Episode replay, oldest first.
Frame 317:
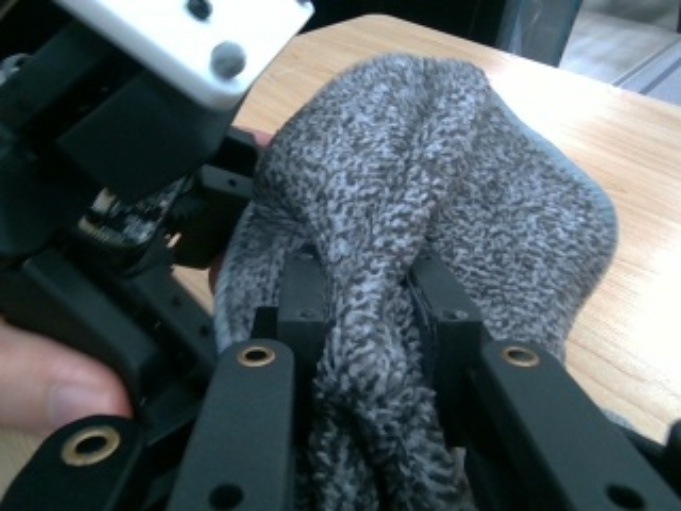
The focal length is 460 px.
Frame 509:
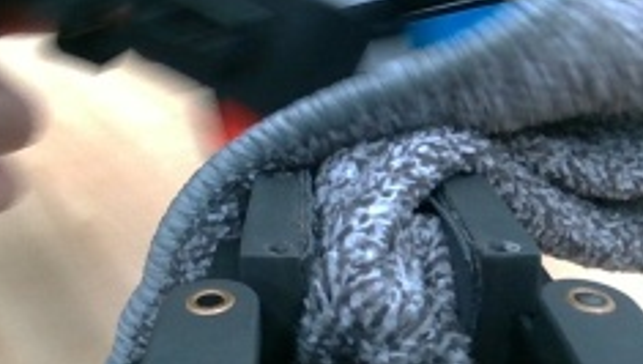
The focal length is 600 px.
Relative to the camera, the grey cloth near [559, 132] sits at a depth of 94 mm.
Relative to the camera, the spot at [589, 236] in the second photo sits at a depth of 94 mm.
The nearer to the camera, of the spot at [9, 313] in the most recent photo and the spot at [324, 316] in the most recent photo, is the spot at [324, 316] in the most recent photo.
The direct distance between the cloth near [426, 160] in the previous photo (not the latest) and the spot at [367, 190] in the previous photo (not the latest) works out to 18 mm.
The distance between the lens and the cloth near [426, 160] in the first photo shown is 123 mm.
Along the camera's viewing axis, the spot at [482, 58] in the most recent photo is 104 mm out.
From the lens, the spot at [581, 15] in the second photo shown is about 101 mm away.
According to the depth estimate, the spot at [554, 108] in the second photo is 106 mm from the camera.
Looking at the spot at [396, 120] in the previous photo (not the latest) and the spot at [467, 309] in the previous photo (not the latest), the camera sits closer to the spot at [467, 309] in the previous photo (not the latest).
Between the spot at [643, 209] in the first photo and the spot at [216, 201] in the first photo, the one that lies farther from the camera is the spot at [643, 209] in the first photo.
